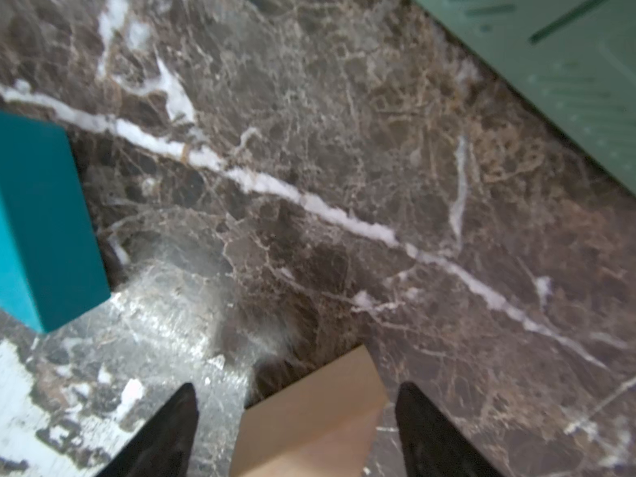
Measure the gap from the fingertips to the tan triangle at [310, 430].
roughly 0.4 inches
